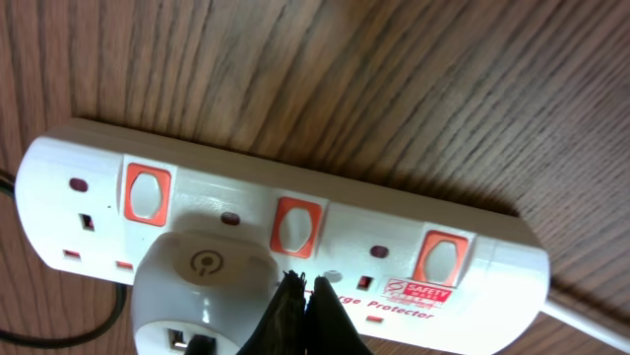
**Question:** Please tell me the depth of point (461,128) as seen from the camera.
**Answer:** 11.7 centimetres.

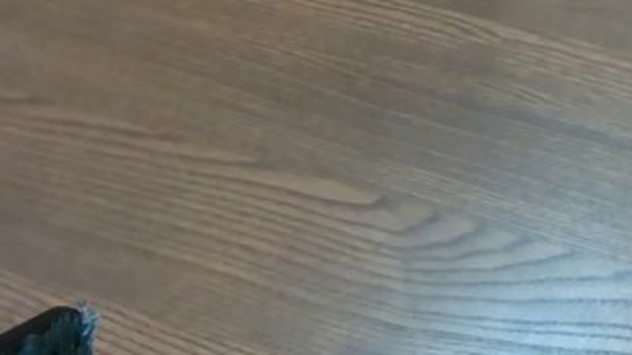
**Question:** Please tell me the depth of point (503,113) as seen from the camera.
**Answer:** 47.3 centimetres.

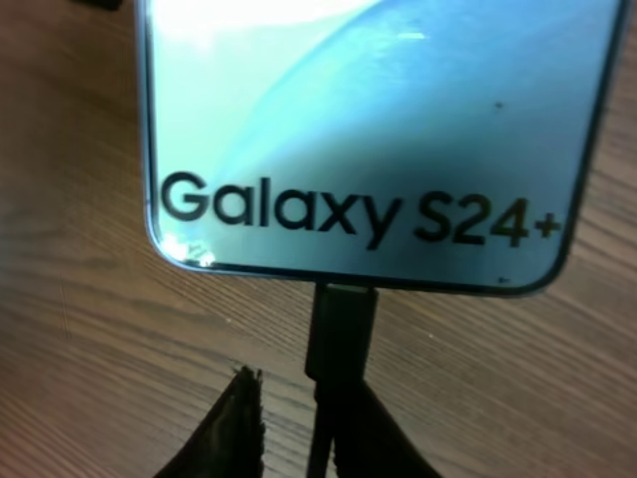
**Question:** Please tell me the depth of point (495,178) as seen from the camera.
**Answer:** 7.0 centimetres.

